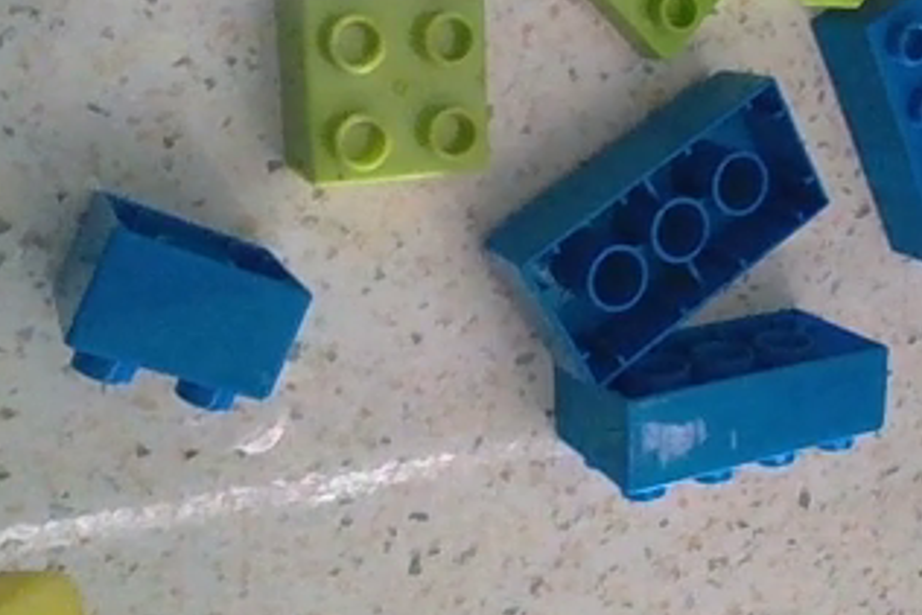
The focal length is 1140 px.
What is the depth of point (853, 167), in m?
0.268
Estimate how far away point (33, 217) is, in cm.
18.5
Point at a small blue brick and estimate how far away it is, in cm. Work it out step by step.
Location: (762, 389)
Opposite edges: (567, 442), (885, 356)
Apparent size = √((885 − 567)² + (442 − 356)²) = 329 px
Physical size ≈ 6.9 cm
Distance = focal length × physical size ÷ apparent size = 1140 × 6.9 ÷ 329 = 23.9 cm
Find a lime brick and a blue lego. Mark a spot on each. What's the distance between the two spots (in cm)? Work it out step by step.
Lime brick: at (380, 65), depth ≈ 18.9 cm
Blue lego: at (678, 205), depth ≈ 22.3 cm
Gap in the image plane ≈ 5.6 cm
Depth gap = 22.3 − 18.9 = 3.4 cm
Straight-line distance = √(gap in the image plane² + depth gap²) = √(5.6² + 3.4²) = 6.6 cm
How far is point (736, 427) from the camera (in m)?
0.226
